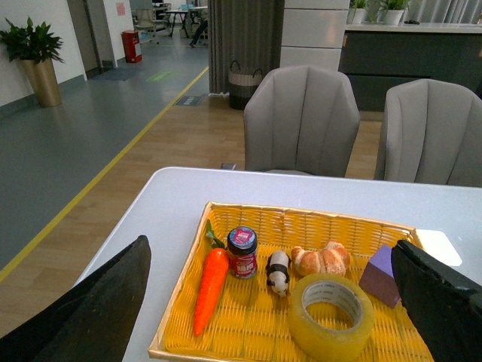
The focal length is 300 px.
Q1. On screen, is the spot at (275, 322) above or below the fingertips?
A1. below

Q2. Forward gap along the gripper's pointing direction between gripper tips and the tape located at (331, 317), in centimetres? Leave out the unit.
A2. 20.9

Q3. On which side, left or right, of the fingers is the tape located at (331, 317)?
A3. right

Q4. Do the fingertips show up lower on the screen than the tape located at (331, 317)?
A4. no

